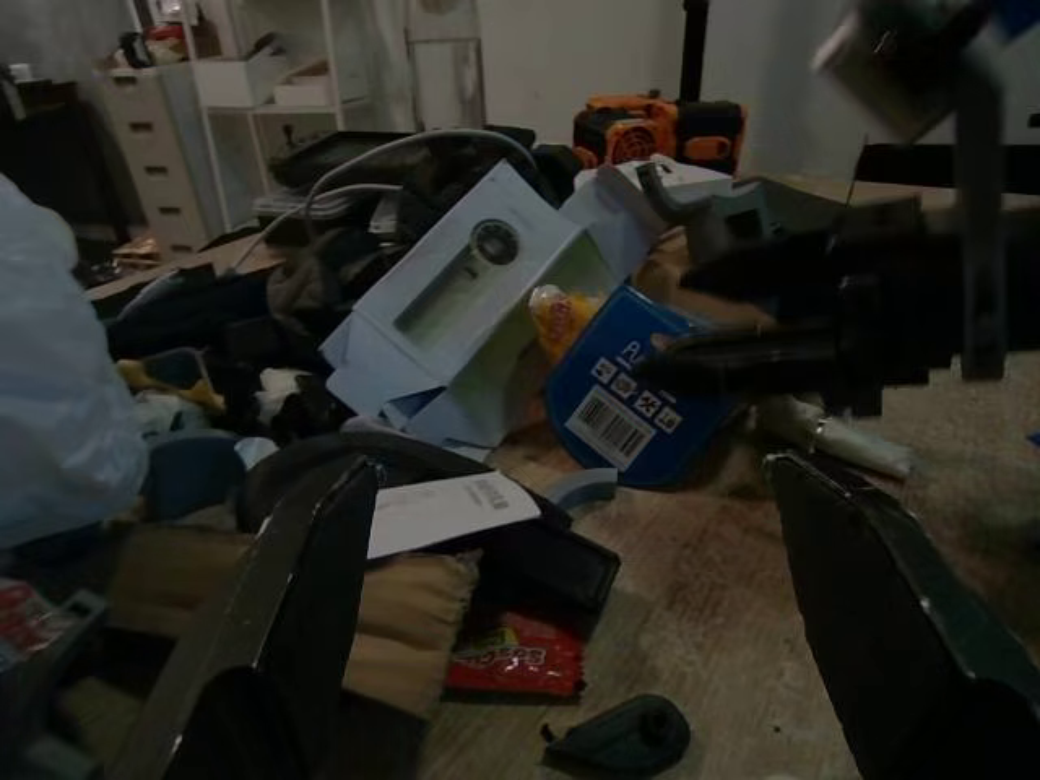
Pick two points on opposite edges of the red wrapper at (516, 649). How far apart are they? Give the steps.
Actual span ~ 2.5 cm
Edge pixels: (513, 694), (519, 615)
Span in the image = sqrt((519 - 513)**2 + (694 - 615)**2) = 79 px
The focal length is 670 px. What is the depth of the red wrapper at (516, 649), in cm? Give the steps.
Distance from the camera = focal length * actual span / span in the image = 670 * 2.5 / 79 = 21.2 cm
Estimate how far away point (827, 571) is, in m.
0.089
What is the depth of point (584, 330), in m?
0.298
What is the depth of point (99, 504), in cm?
19.5
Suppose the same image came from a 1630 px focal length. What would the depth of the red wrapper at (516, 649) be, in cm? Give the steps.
Distance from the camera = focal length * actual span / span in the image = 1630 * 2.5 / 79 = 51.6 cm
